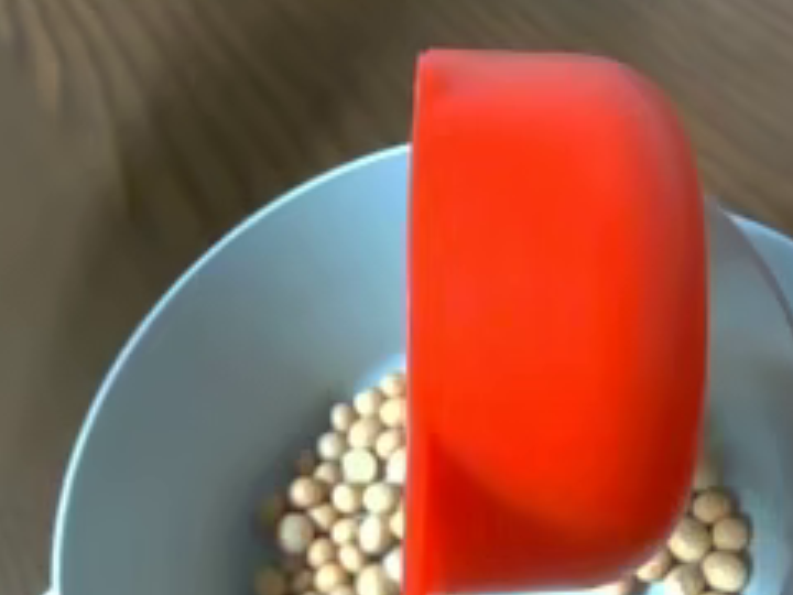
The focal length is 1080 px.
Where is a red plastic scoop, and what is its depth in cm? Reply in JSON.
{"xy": [556, 233], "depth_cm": 10.0}
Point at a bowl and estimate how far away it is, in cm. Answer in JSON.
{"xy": [269, 332], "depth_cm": 20.3}
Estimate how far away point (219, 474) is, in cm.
20.2
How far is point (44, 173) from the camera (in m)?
0.378
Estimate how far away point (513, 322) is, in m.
0.098
